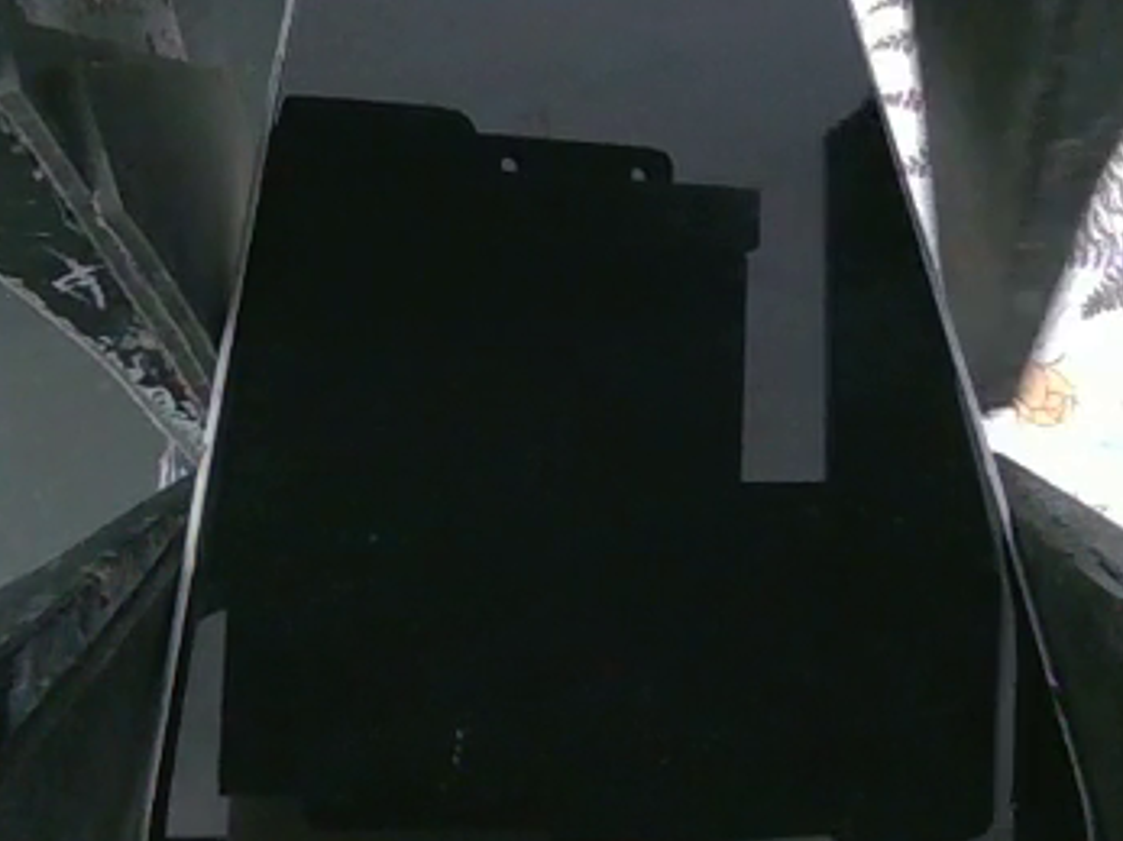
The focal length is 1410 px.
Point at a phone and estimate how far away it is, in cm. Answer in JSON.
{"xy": [619, 748], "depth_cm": 10.5}
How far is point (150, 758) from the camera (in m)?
0.106
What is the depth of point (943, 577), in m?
0.114
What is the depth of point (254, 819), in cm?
10.1
